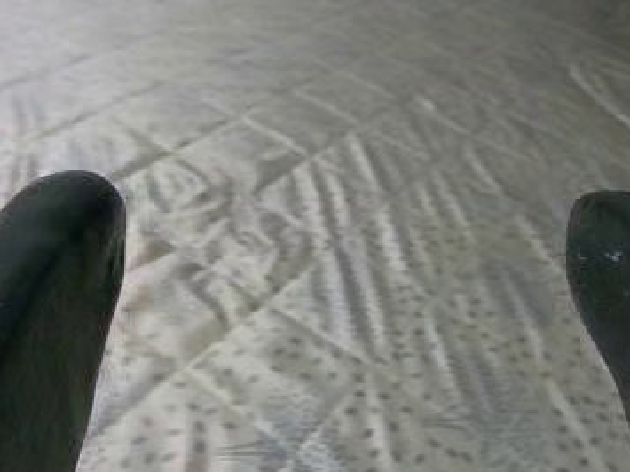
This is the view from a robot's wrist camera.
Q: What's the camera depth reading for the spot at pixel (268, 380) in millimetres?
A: 504 mm
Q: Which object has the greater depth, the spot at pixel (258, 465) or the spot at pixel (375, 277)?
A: the spot at pixel (375, 277)
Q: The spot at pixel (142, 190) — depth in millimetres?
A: 627 mm
